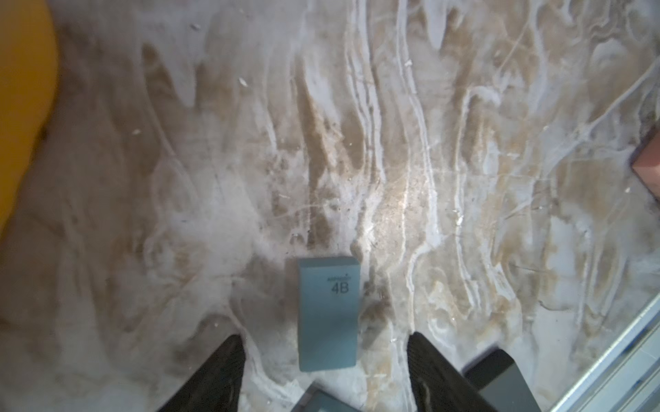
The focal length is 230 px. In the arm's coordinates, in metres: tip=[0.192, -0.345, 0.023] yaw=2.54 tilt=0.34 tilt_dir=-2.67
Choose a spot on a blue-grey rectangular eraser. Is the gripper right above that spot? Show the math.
Blue-grey rectangular eraser: at (328, 308)
Where the gripper would land: (326, 343)
Offset right in the picture: about 0.001 m
Offset up in the picture: about 0.015 m
Picture right, in the arm's axes = (cos(yaw), sin(yaw)) = (cos(2.54), sin(2.54)) = (-0.824, 0.566)
Picture up, in the arm's axes = (-sin(yaw), cos(yaw)) = (-0.566, -0.824)
Move = offset right * picture right + offset up * picture up = 0.001 * (-0.824, 0.566) + 0.015 * (-0.566, -0.824) = (-0.009, -0.012) m
Target = tip + move = (0.192, -0.345) + (-0.009, -0.012) = (0.183, -0.357) m
Distance to move = sqrt((-0.009)^2 + (-0.012)^2) = 0.015 m
Lined up (within 0.02 m)? 0.015 < 0.02, so yes
